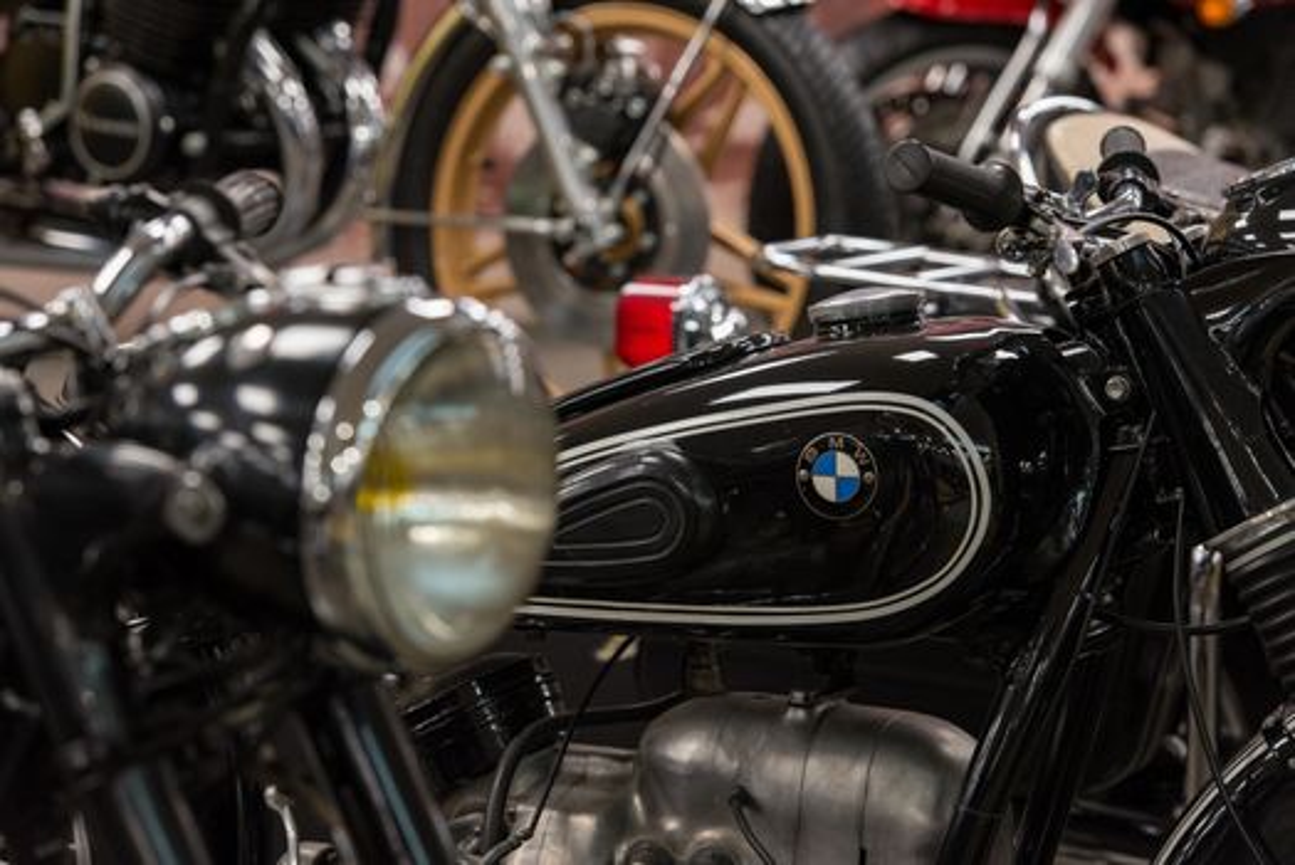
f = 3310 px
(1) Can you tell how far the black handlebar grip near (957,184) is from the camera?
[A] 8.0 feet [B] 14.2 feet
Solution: A
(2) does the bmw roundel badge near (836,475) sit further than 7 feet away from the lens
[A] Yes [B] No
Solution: A
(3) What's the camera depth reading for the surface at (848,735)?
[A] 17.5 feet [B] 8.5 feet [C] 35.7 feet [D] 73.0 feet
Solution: B
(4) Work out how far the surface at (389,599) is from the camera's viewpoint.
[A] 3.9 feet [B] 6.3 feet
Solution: B
